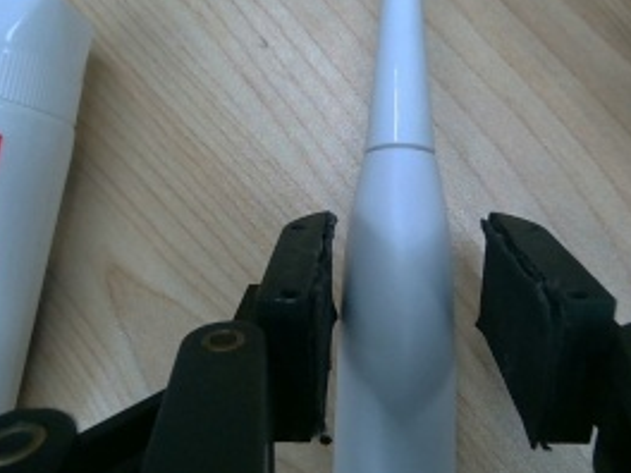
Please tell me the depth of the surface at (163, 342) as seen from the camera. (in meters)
Depth: 0.13 m.

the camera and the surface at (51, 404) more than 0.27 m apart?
no

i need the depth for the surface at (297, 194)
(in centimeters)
Maybe 13 cm.

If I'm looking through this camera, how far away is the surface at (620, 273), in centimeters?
It's about 12 cm away.

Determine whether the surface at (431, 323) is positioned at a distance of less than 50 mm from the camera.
no

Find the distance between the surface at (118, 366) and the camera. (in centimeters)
I'd estimate 13 cm.

